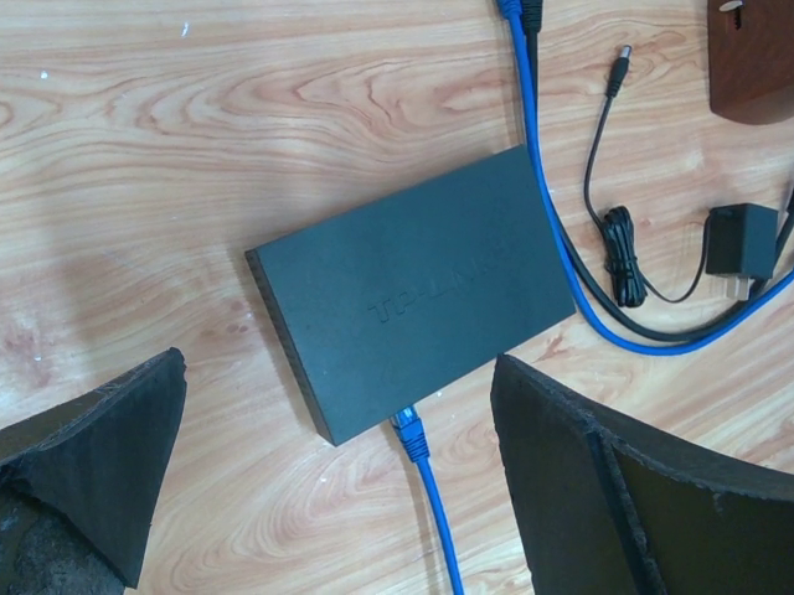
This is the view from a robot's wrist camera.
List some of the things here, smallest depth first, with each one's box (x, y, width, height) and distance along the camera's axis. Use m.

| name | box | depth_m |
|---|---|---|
| black power adapter | [247, 148, 327, 297] | 0.255 |
| blue ethernet cable | [391, 407, 73, 188] | 0.274 |
| black power adapter | [705, 203, 73, 97] | 0.356 |

